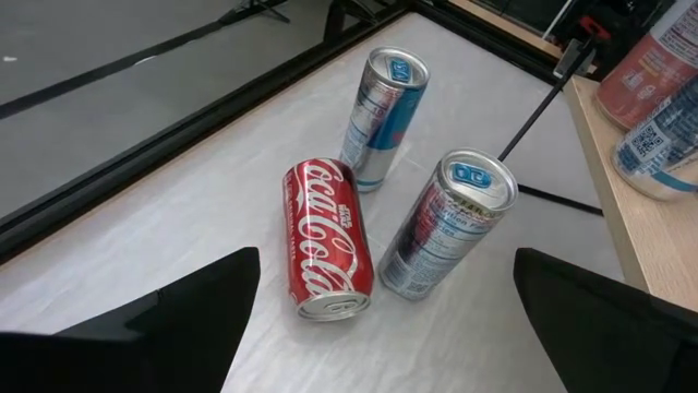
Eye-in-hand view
Operator: To close the sideways distance to the silver-blue can near column 656, row 154, should the arm shift right or left as seen by the wrist camera?
Robot: right
Operator: Suppose the picture is reflected across a vertical line. Would the silver can near column 469, row 194 then sit to the left or right of the silver-blue can near column 656, row 154?
Robot: right
Operator: Would pushing the red can near column 331, row 266 to the right, as seen from the camera, move it toward the silver can near column 469, row 194?
Robot: yes
